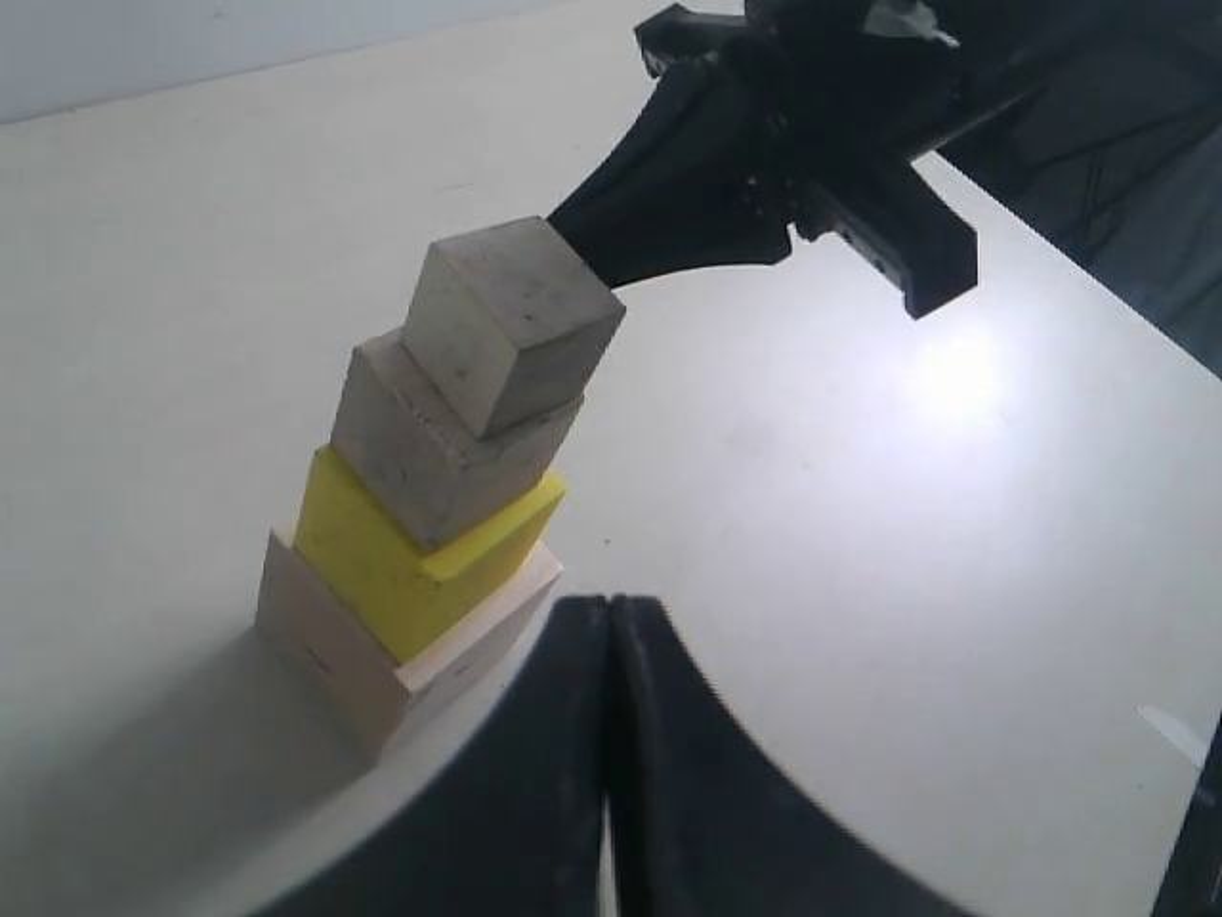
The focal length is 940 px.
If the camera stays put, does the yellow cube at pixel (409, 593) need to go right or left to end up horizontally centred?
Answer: right
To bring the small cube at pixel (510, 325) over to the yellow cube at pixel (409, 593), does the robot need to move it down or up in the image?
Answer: down
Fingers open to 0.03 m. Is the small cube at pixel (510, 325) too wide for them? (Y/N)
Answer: Y
